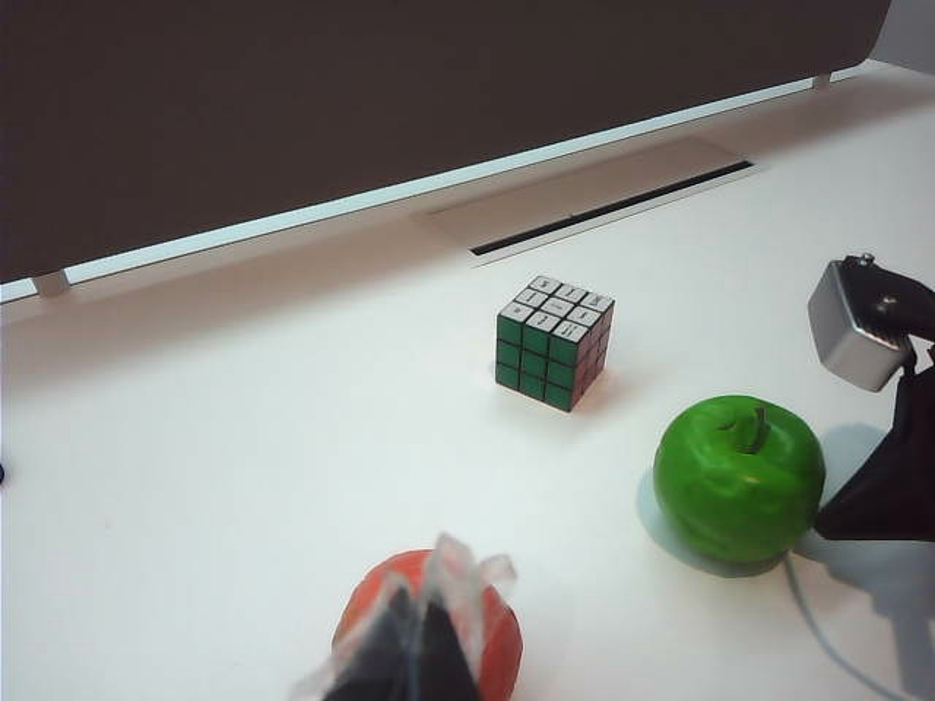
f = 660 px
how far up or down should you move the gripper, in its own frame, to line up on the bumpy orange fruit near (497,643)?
down 0.135 meters

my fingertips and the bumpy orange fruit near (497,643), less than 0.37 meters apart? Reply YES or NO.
YES

